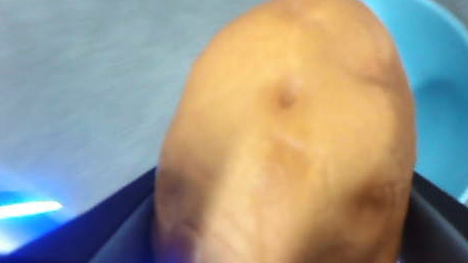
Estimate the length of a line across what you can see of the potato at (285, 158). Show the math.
Physical span ≈ 5.4 cm
Edges: (160, 158), (414, 158)
Apparent span = 414 - 160 = 254 px
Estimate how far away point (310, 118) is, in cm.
8.4
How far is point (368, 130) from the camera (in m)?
0.086
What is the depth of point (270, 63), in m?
0.090
